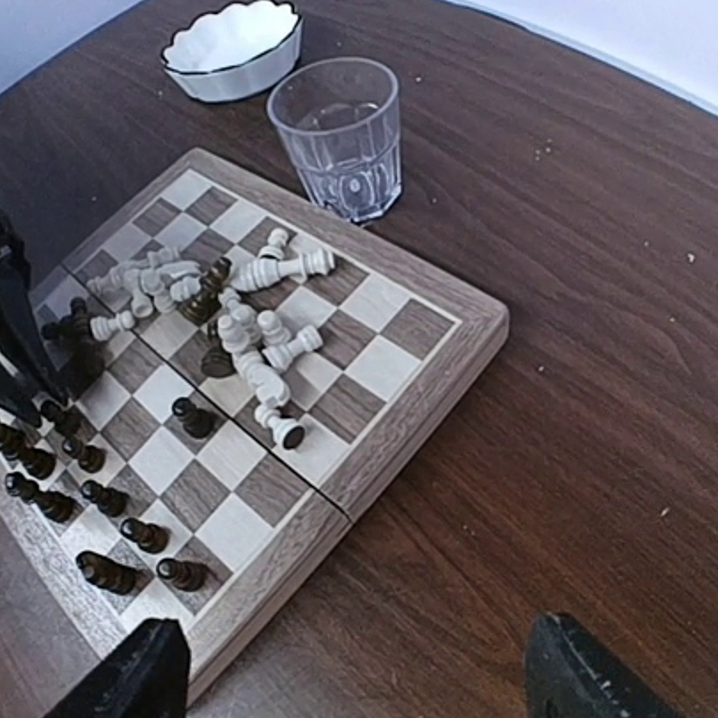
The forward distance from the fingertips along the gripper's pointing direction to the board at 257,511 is 16.5 centimeters.
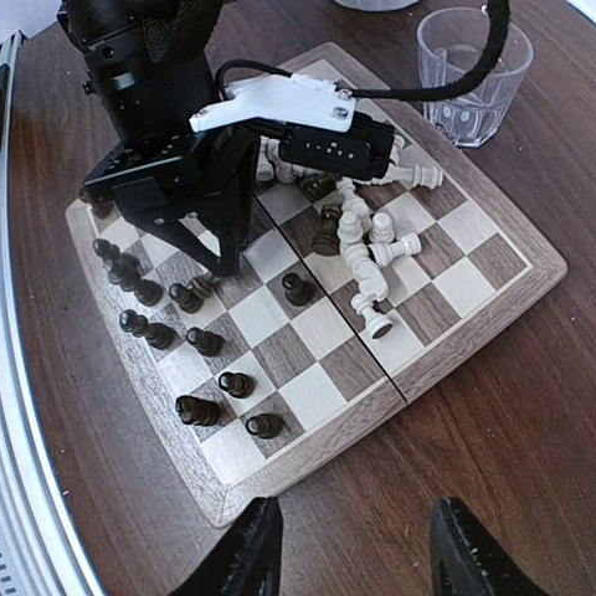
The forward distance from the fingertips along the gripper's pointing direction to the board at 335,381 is 14.2 centimeters.
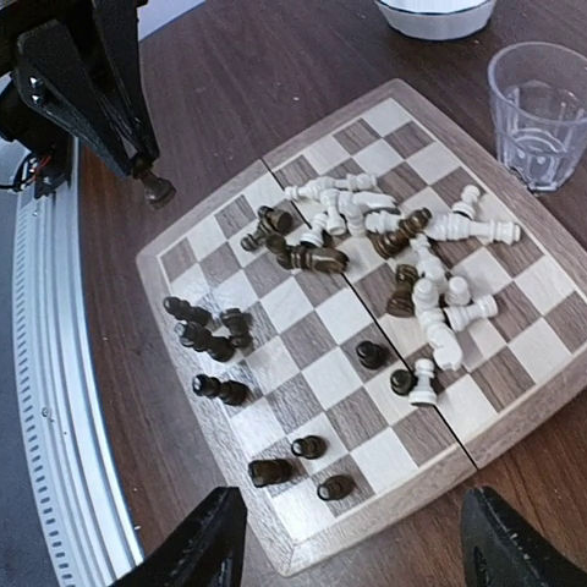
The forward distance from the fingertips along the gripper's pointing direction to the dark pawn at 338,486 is 9.6 centimeters.
